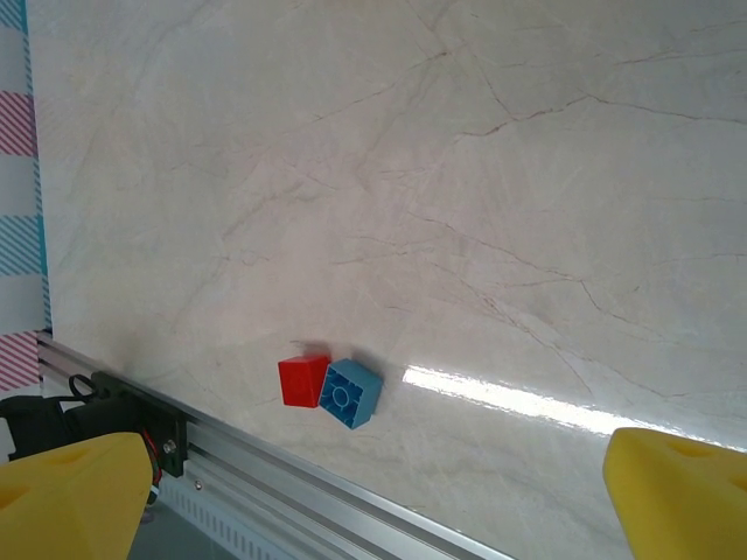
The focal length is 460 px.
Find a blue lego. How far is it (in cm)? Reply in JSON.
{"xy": [351, 390], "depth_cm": 29.3}
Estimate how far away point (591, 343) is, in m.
0.221
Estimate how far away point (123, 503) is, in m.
0.084
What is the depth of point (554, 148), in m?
0.222
